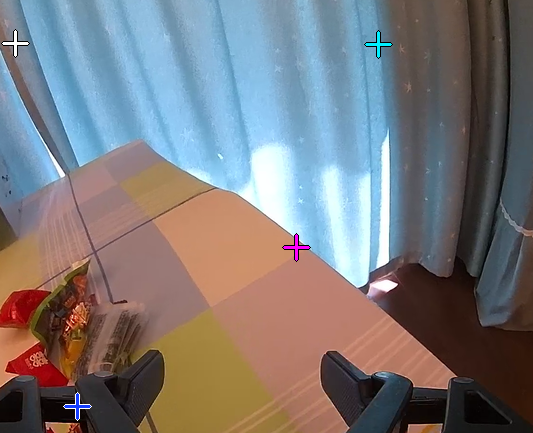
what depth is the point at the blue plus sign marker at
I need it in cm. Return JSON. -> {"value_cm": 7.3}
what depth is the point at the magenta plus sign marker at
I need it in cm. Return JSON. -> {"value_cm": 32.0}
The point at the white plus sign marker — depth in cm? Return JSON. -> {"value_cm": 54.5}
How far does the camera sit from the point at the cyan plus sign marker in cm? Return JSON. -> {"value_cm": 81.1}
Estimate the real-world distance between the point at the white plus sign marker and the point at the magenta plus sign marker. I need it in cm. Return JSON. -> {"value_cm": 70.4}
